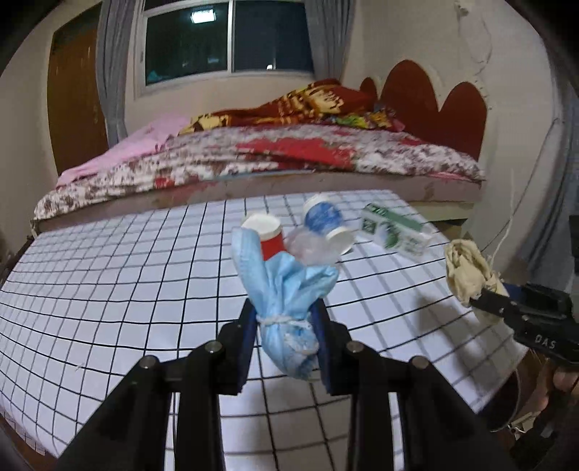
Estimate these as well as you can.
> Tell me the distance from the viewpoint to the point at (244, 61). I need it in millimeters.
1420 mm
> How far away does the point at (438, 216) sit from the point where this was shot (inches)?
30.9 in
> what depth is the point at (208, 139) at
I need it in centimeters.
76.4 cm
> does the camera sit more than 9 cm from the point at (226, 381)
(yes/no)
no
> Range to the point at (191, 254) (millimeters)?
347 mm
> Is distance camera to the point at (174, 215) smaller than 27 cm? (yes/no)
no
